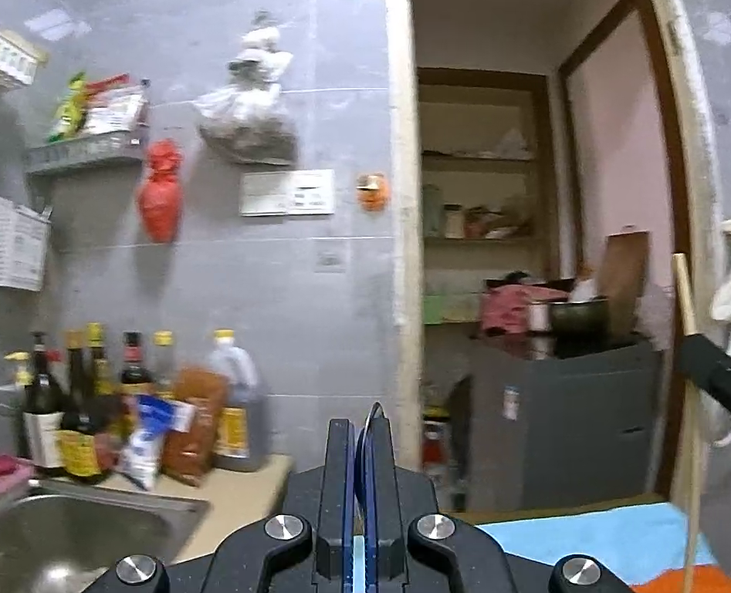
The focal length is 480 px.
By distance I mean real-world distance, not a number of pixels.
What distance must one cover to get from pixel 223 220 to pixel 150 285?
0.201 metres

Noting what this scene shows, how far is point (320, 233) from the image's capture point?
0.880 m

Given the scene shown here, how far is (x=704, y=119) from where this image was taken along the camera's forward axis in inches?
33.98

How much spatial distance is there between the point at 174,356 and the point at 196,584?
0.893 meters

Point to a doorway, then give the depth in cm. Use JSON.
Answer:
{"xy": [544, 227], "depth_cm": 213.6}

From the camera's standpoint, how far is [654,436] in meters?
1.267

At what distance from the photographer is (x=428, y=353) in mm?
2168

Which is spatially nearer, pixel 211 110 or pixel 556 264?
pixel 211 110

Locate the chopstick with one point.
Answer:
(694,471)

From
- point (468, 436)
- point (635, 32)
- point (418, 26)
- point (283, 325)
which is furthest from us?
point (418, 26)

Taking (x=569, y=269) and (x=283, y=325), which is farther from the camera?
(x=569, y=269)

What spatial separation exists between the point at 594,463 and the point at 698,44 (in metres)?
1.225

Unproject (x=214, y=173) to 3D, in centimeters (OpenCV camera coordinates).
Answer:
(-29.4, -24.2, 87.4)

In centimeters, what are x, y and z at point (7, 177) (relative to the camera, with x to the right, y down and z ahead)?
(-69.3, -23.9, 70.8)

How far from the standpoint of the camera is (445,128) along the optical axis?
2.227 meters

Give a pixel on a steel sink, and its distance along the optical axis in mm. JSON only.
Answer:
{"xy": [72, 533], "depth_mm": 603}

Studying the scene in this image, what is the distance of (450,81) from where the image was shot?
6.901 feet

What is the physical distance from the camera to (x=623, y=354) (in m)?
1.267

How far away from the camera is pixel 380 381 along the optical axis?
89.3cm

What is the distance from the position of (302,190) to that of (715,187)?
0.944m
